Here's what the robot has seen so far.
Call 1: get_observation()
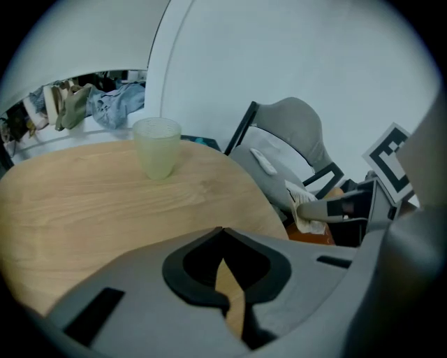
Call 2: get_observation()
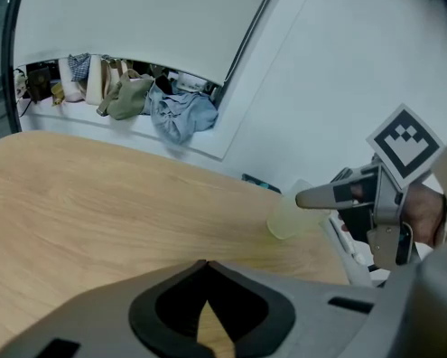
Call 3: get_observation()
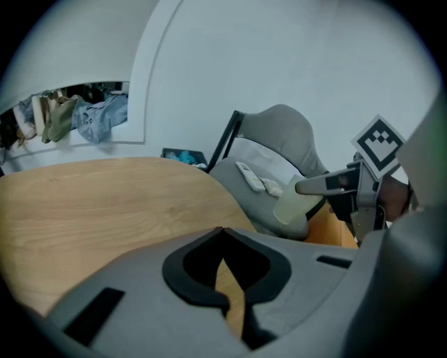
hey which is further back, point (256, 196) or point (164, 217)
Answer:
point (256, 196)
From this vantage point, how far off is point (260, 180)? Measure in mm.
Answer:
407
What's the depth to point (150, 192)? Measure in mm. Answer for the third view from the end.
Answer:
168
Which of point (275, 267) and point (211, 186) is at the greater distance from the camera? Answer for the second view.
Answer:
point (211, 186)
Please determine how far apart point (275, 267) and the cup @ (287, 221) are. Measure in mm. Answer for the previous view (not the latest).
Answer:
77
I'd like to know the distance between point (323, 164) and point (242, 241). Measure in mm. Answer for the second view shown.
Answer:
918
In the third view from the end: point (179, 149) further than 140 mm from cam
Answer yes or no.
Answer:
yes
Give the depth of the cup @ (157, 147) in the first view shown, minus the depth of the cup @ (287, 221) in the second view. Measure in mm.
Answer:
-77
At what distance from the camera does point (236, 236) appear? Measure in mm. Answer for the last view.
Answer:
86
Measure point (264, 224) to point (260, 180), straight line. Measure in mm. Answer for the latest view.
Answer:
188
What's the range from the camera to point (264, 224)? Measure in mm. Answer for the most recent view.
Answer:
264
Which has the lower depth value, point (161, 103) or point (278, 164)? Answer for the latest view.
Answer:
point (161, 103)
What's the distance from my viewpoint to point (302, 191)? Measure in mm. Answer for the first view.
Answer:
174
